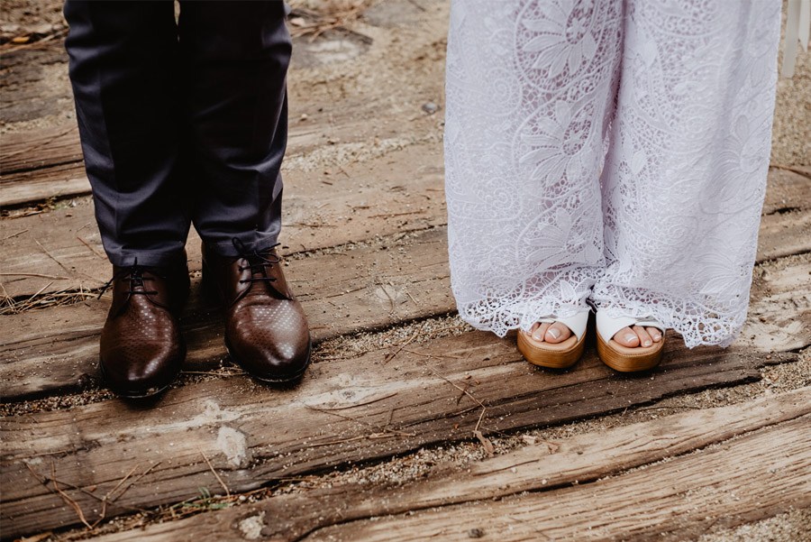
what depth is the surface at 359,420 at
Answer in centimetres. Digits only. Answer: 129
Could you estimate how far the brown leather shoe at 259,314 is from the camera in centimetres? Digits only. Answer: 133
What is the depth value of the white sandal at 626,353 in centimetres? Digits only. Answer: 132
